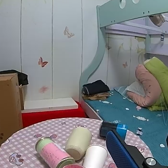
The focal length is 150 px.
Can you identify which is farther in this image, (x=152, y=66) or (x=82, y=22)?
(x=82, y=22)

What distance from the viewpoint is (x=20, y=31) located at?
1.609m

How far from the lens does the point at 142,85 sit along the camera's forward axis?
1.744 meters

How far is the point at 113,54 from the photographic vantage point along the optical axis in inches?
82.39

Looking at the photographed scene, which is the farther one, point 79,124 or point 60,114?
point 60,114

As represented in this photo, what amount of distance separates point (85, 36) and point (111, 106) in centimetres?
97.4

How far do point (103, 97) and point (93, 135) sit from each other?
1.282m

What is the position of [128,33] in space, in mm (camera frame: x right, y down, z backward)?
(705, -754, -2087)

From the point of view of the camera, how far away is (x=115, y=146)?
0.322ft

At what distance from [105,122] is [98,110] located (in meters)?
0.974

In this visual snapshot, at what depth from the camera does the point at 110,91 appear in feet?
7.108

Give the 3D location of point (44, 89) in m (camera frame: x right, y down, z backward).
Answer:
(-0.521, 0.073, -1.877)

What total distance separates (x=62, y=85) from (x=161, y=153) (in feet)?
4.844

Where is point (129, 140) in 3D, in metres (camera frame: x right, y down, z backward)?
(0.198, 0.223, -0.555)

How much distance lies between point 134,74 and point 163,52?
608 mm

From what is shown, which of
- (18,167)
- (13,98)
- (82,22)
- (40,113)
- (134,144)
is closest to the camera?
(18,167)

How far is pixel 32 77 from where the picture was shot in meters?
1.786

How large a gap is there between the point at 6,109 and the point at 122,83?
1.718 m

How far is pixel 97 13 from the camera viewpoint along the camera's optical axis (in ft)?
6.194

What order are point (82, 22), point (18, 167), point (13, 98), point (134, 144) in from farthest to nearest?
point (82, 22), point (13, 98), point (134, 144), point (18, 167)

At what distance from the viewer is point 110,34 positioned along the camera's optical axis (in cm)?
200.6

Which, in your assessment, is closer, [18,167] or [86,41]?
[18,167]
